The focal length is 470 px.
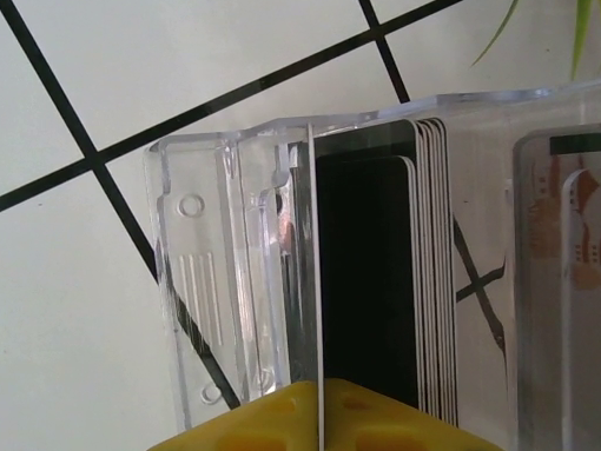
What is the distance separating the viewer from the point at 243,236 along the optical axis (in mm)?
149

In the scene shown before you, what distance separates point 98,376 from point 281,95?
10.5cm

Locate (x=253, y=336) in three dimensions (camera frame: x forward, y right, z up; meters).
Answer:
(0.152, -0.015, -0.036)

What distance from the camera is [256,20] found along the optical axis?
14.7 cm

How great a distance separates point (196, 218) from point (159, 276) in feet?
0.07

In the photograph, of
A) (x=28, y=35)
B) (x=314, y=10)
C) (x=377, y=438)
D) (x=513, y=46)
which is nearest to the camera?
(x=377, y=438)

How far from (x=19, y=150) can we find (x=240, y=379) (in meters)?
0.10

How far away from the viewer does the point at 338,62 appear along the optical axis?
0.15 metres

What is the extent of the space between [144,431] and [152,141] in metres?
0.09

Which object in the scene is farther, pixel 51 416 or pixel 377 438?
pixel 51 416

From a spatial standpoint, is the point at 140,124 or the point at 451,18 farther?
the point at 451,18

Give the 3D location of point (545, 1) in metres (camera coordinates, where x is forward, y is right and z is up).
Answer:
(0.174, 0.092, 0.084)

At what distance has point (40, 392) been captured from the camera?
13.9cm

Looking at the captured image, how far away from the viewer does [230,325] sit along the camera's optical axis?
150 millimetres

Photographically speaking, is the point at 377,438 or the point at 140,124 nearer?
the point at 377,438

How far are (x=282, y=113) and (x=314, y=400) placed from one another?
0.10m

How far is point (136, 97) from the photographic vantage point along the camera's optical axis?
0.14 m

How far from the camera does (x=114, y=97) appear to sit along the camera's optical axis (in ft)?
0.45

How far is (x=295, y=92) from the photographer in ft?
0.50

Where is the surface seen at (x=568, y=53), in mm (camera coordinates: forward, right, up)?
(178, 104, 67)

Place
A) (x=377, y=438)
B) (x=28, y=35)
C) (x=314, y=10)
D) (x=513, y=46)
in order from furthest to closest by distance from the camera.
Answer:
(x=513, y=46)
(x=314, y=10)
(x=28, y=35)
(x=377, y=438)

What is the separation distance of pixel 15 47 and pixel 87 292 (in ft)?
0.23

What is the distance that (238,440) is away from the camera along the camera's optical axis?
0.229 feet
